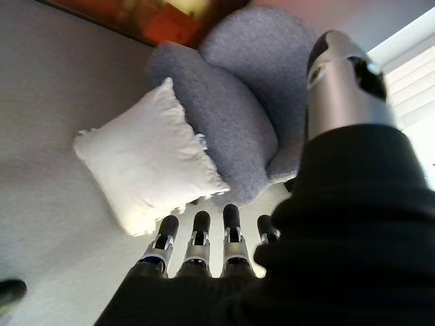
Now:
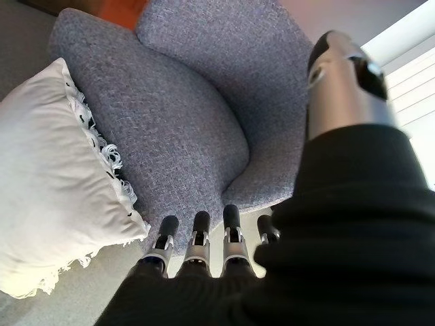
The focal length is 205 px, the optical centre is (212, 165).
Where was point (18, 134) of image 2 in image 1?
[156, 127]
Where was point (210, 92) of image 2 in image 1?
[248, 92]
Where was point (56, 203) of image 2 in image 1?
[182, 168]
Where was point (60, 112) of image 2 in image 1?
[176, 113]
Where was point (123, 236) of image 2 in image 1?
[217, 189]
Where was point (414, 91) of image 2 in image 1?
[416, 84]
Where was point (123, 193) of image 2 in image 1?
[211, 164]
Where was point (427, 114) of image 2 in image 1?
[427, 104]
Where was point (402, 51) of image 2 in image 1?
[405, 51]
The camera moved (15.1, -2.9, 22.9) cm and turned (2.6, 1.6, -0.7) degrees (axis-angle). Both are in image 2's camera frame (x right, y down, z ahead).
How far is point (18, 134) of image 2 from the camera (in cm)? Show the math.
In image 1: (156, 127)
Lens distortion: small
With the camera's turn undone = (156, 127) rotated by (-2.6, -1.6, 0.7) degrees = (151, 136)
Parallax in x = 151 - 18 = 133 px
Pixels from centre = 151 - 212 = -61 px
Depth = (focal length × move right - pixels from centre × move ahead) / parallax = (205 × 15.1 - (-61) × 22.9) / 133 = (3095.5 - (-1396.9)) / 133 = 4492.4 / 133 = 33.8 cm
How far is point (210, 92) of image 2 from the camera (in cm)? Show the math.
In image 1: (248, 92)
Lens distortion: small
With the camera's turn undone = (248, 92) rotated by (-2.6, -1.6, 0.7) degrees = (242, 103)
Parallax in x = 242 - 210 = 32 px
Pixels from centre = 242 - 212 = 30 px
Depth = (focal length × move right - pixels from centre × move ahead) / parallax = (205 × 15.1 - 30 × 22.9) / 32 = (3095.5 - 687) / 32 = 2408.5 / 32 = 75.3 cm
